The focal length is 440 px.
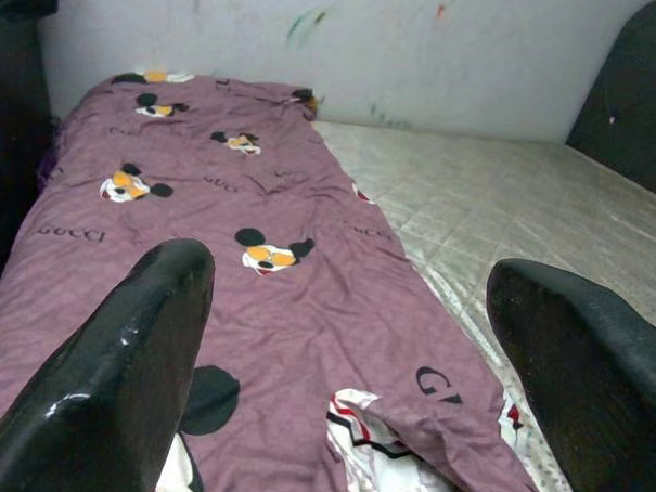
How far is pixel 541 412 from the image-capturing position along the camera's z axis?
0.268 ft

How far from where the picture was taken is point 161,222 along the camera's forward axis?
77.2 centimetres

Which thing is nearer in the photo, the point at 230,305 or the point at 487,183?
the point at 230,305

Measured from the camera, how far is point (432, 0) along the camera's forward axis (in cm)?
137.5

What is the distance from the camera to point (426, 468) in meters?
0.45

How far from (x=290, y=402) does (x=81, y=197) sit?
0.57 m

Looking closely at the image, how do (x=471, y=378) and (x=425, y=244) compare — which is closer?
(x=471, y=378)

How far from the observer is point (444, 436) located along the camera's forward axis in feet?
1.32

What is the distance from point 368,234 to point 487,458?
0.50m

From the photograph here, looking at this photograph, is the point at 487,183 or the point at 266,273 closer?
the point at 266,273

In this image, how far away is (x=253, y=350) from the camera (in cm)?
56.4

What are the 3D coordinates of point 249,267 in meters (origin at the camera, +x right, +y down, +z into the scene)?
(-0.127, 0.034, 0.716)

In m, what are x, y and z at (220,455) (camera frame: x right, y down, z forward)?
(-0.107, 0.209, 0.440)

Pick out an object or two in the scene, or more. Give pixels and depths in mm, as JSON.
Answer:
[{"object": "blanket", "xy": [291, 299], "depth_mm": 662}]

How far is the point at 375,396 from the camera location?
0.44m

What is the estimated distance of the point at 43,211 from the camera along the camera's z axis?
0.76 metres

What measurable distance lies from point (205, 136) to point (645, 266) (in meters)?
1.09
